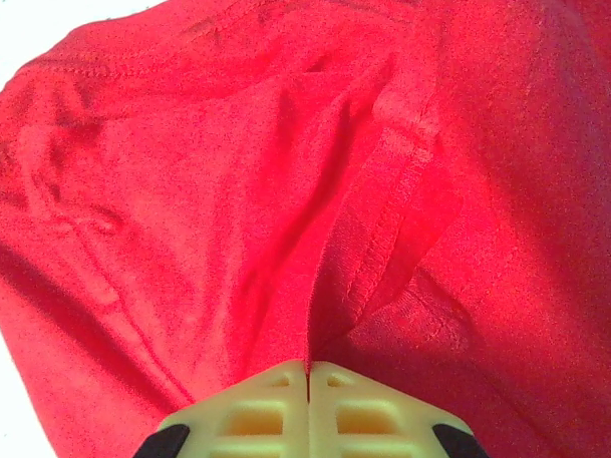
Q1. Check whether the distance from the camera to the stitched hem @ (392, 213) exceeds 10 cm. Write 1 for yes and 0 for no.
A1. 1

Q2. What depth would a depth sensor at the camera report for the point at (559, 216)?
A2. approximately 13.0 cm

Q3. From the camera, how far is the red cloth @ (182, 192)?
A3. approximately 16.0 cm

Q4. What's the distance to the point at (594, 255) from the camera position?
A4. approximately 12.7 cm

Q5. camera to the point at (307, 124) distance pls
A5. approximately 15.8 cm

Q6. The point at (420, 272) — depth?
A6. approximately 13.8 cm

